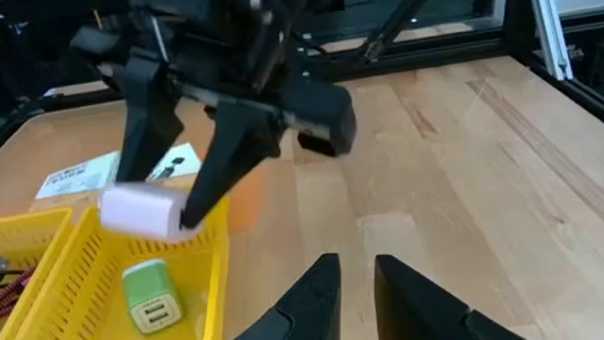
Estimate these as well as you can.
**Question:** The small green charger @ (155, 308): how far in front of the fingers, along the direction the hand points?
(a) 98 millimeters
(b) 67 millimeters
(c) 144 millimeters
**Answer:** (c) 144 millimeters

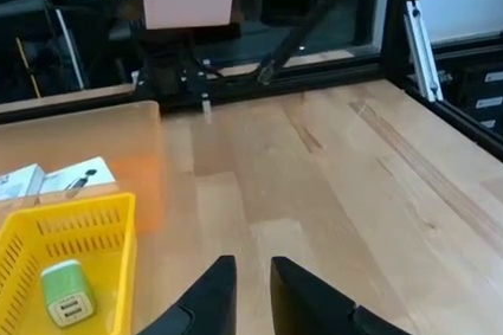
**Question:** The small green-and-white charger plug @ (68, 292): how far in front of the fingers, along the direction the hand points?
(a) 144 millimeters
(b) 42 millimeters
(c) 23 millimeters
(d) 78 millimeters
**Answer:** (a) 144 millimeters

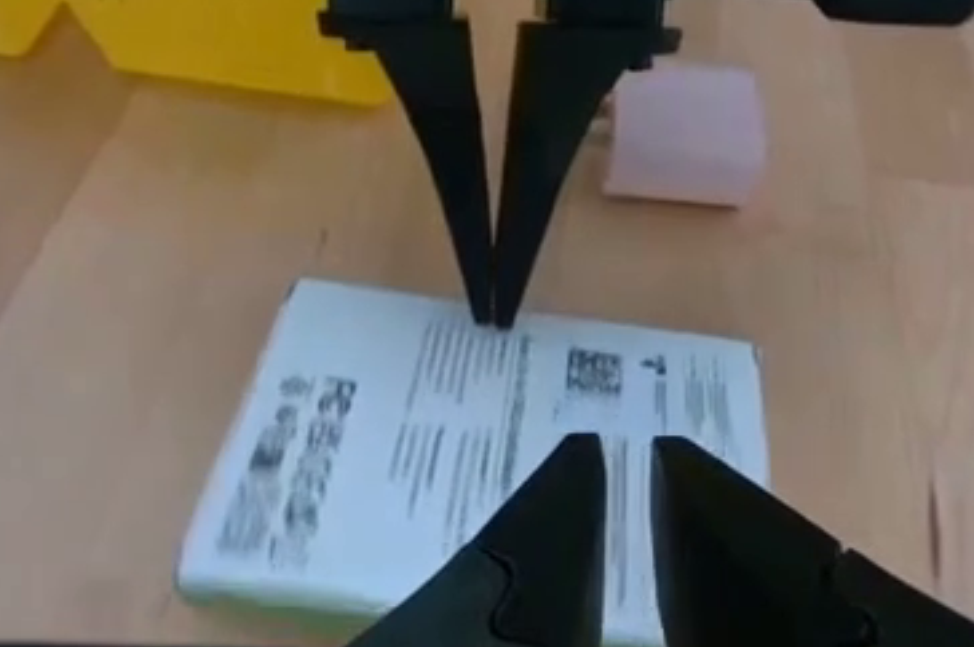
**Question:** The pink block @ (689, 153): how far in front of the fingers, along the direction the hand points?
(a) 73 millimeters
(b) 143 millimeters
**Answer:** (b) 143 millimeters

